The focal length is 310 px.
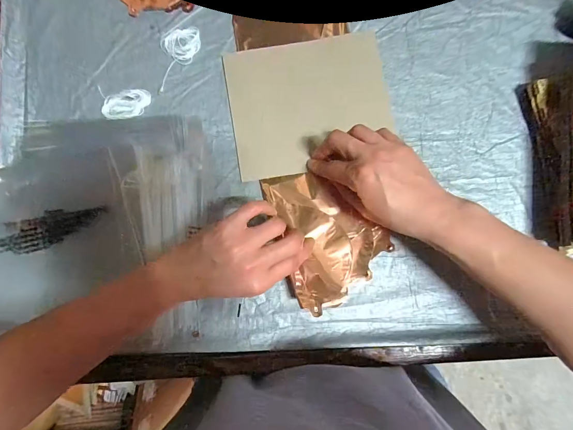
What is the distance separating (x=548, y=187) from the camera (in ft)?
1.14

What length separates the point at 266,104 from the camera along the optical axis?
15.32 inches

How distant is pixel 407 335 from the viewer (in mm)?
342

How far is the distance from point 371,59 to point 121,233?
1.206 ft

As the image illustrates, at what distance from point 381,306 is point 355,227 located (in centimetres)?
9.4

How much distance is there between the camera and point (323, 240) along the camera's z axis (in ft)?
1.18

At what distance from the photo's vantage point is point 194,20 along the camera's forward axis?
0.40 metres

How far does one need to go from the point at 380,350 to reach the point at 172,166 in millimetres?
316

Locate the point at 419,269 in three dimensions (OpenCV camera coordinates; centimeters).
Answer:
(15.4, 6.3, 35.3)

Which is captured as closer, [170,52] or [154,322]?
[154,322]

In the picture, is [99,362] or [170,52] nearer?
[99,362]

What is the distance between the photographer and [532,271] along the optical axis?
25.5cm

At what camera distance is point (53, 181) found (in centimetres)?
35.9

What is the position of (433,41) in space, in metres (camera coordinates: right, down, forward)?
(0.186, -0.220, 0.387)

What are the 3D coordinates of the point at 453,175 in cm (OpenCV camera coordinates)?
(19.8, -4.6, 36.3)

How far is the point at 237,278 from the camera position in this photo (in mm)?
283

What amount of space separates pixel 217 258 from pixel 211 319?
114 mm

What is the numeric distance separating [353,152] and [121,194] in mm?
263

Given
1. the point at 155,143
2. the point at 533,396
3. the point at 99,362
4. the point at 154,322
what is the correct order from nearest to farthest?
the point at 99,362
the point at 154,322
the point at 155,143
the point at 533,396

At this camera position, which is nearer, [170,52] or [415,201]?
[415,201]

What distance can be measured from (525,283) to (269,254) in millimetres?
218

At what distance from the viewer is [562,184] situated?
1.086 feet

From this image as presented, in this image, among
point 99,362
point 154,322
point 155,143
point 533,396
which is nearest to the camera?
point 99,362
